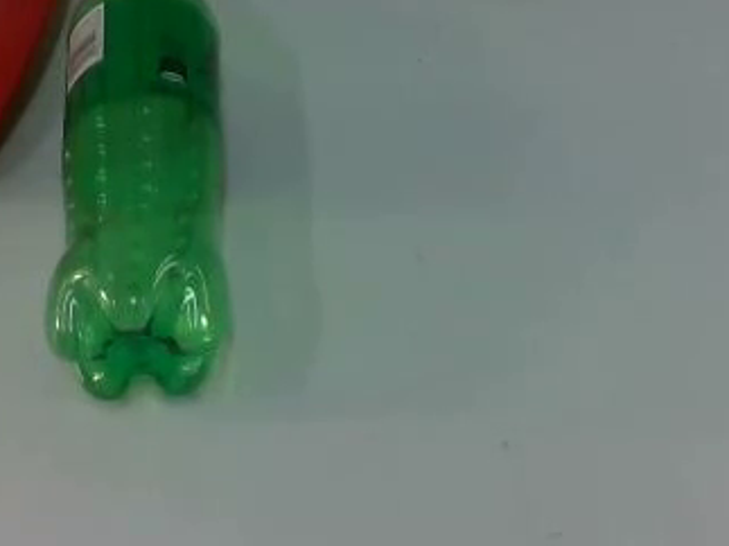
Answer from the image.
Input: Let me know whether the spot at 466,274 is farther from the camera than 100 centimetres. Answer yes or no.
Output: No
Input: What distance is the spot at 165,165 from the camera at? (in cm)
Output: Approximately 47.9 centimetres
Input: Which has more distance from the camera: the spot at 511,75 or the spot at 244,420?
Output: The spot at 511,75
Input: What is the Euclidean distance between the spot at 244,420 and the spot at 113,517? (in cm)
Output: Approximately 5.6 centimetres
